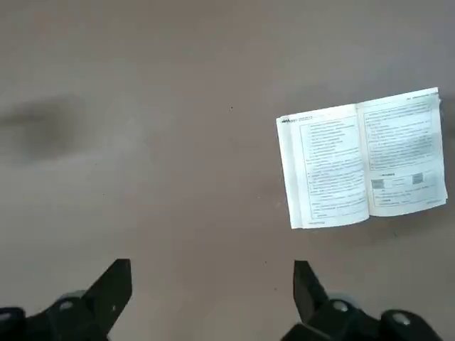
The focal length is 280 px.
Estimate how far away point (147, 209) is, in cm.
57.9
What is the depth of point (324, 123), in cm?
52.7
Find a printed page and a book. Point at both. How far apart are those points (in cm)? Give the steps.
Printed page: at (320, 140), depth ≈ 53.4 cm
Book: at (362, 160), depth ≈ 56.4 cm
Offset across the image ≈ 10.5 cm
Depth offset = 56.4 - 53.4 = 3.0 cm
Distance = sqrt(offset across the image^2 + depth offset^2) = sqrt(10.5^2 + 3.0^2) = 10.9 cm
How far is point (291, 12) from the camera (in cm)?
53.5
